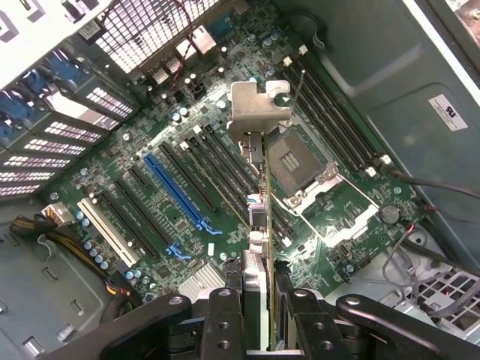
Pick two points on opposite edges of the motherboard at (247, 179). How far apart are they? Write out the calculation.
True size ≈ 30.5 cm
Endpoints: (126, 279), (346, 99)
Apparent size = √((346 - 126)² + (279 - 99)²) = 284 px
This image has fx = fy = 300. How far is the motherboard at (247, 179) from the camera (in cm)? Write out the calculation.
Depth = focal length × true size / apparent size = 300 × 30.5 / 284 = 32.2 cm
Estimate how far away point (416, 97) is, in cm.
23.2
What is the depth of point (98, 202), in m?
0.31
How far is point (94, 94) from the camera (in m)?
0.22
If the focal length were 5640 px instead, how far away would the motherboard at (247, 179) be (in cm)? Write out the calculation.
Depth = focal length × true size / apparent size = 5640 × 30.5 / 284 = 605.7 cm
